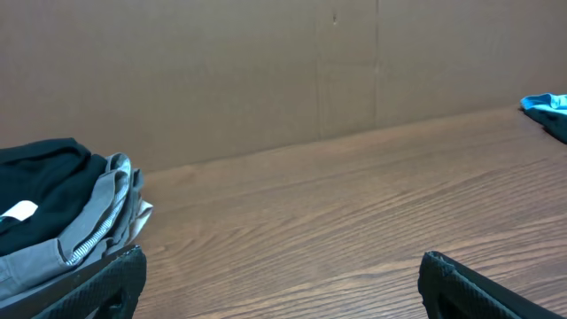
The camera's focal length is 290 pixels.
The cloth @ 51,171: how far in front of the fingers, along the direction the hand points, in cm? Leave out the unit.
23.8
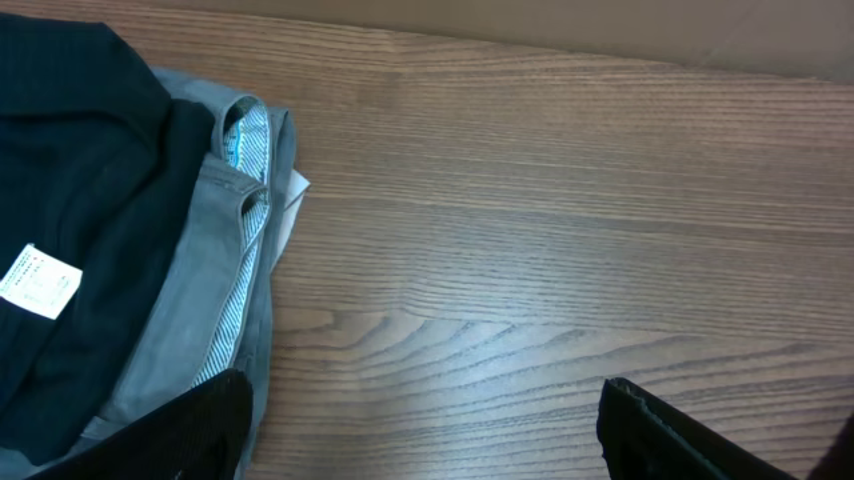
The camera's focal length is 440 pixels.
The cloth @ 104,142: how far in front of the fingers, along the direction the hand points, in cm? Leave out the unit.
12.8
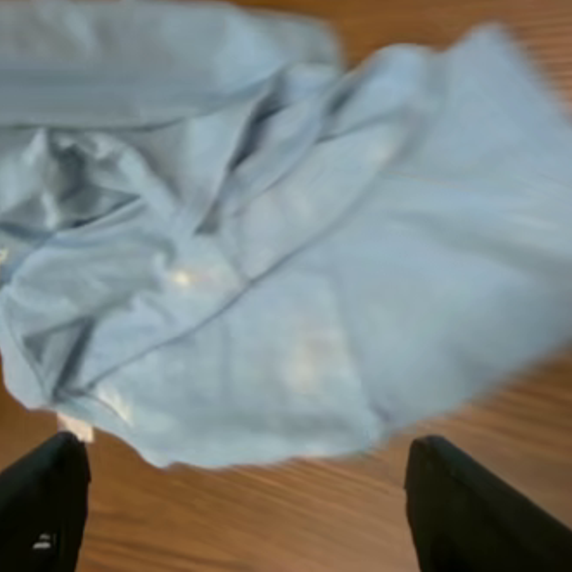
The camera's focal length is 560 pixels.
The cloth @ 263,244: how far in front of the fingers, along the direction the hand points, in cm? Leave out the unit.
25.1
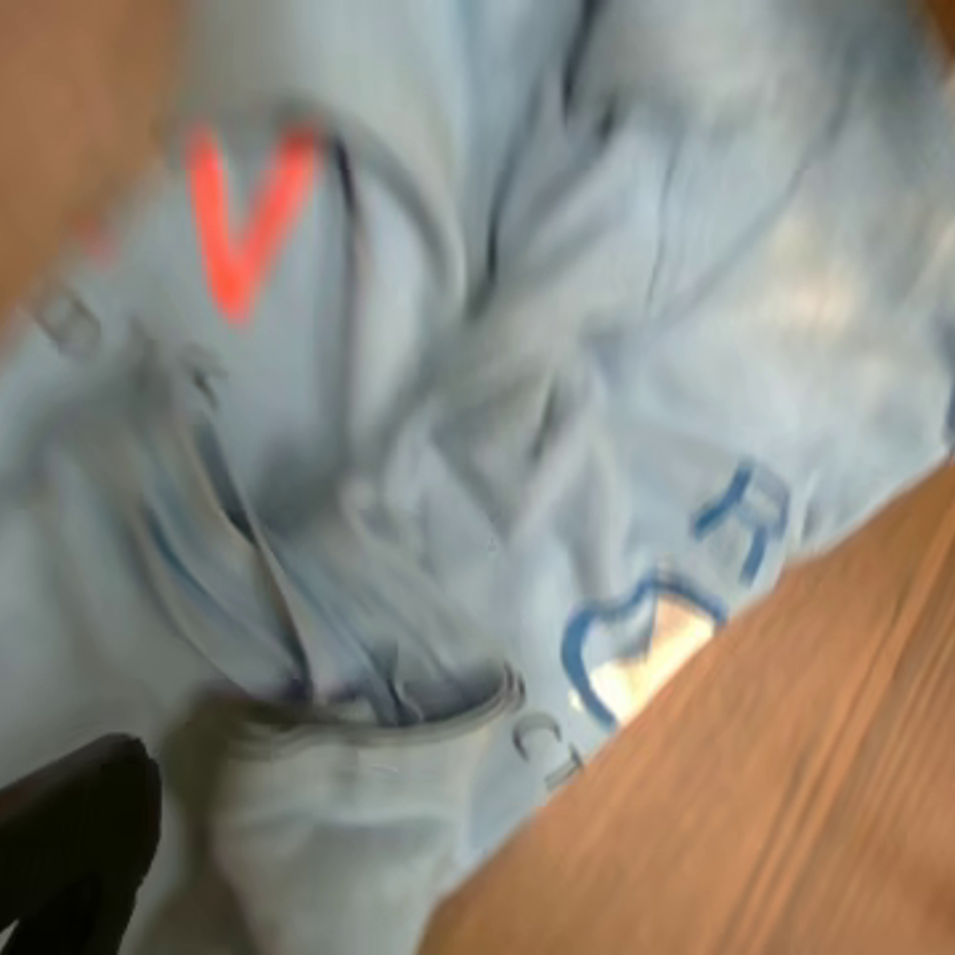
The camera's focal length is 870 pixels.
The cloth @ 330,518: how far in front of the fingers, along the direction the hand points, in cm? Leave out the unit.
12.7
